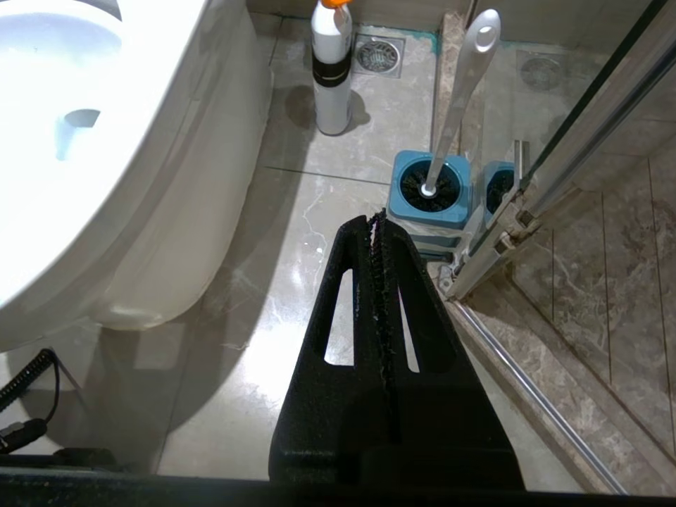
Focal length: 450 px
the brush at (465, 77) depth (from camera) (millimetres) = 378
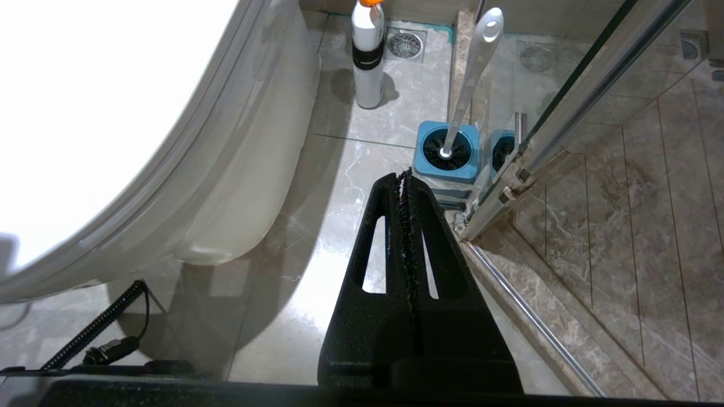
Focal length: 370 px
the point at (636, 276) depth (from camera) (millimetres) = 639
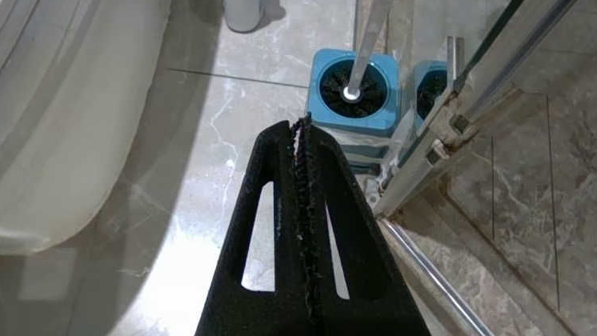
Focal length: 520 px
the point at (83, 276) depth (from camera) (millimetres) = 665
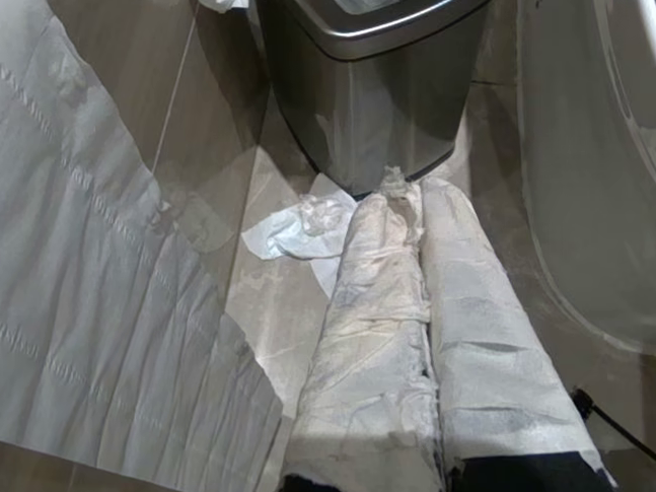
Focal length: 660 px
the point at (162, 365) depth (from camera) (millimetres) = 296
